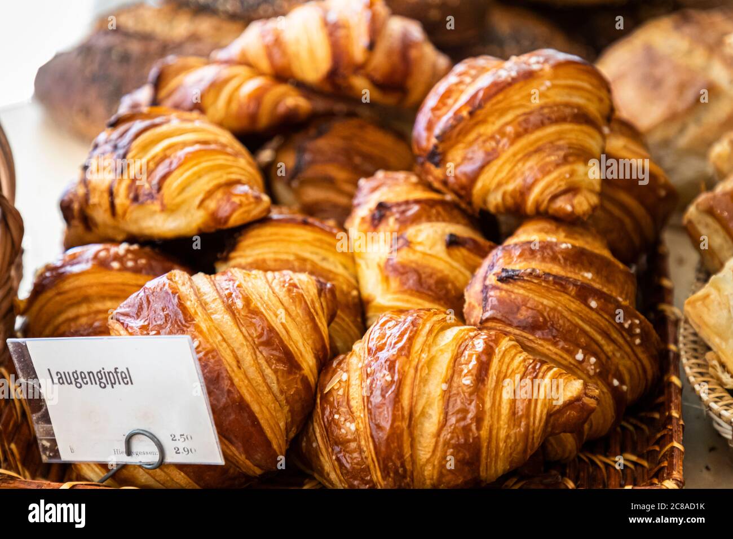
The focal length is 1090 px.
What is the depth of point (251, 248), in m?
0.535
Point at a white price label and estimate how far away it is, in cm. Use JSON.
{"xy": [117, 398], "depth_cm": 44.1}
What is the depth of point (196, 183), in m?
0.531
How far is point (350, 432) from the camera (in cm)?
44.4
